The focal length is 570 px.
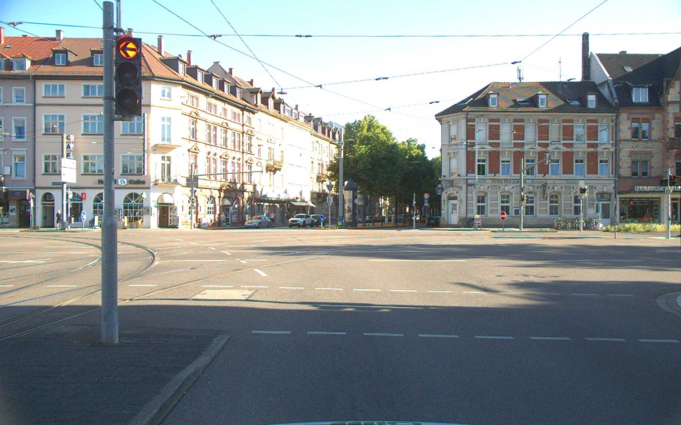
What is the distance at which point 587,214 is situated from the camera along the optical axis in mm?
58082

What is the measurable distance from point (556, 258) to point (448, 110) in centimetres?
4354

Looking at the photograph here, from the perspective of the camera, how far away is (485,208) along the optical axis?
58206mm

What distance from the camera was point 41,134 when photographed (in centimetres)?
5698

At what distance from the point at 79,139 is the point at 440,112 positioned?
121 ft

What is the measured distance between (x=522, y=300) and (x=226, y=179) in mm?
62113

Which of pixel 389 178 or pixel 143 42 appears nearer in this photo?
pixel 143 42

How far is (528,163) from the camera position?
5835cm

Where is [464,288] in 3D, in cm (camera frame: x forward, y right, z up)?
(1127, 233, -148)

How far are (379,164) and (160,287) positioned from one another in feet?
195

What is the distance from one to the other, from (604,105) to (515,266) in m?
50.1

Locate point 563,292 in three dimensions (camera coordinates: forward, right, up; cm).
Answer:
(1096, 416, -152)

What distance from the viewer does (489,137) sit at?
57958 millimetres

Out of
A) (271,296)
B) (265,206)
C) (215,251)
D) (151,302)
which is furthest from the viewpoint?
(265,206)

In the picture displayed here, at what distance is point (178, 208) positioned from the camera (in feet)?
192

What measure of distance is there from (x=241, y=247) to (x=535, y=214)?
42.9m

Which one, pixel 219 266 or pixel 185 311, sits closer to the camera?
pixel 185 311

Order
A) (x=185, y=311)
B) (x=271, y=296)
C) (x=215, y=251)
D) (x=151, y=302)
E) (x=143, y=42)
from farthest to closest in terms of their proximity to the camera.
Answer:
(x=215, y=251) → (x=271, y=296) → (x=151, y=302) → (x=185, y=311) → (x=143, y=42)

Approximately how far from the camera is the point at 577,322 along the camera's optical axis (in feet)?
26.3

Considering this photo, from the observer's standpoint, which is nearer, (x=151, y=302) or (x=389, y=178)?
(x=151, y=302)

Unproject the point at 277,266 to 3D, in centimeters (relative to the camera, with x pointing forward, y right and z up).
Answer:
(1464, -175, -139)

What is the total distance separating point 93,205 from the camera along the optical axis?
2249 inches

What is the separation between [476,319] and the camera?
807 cm
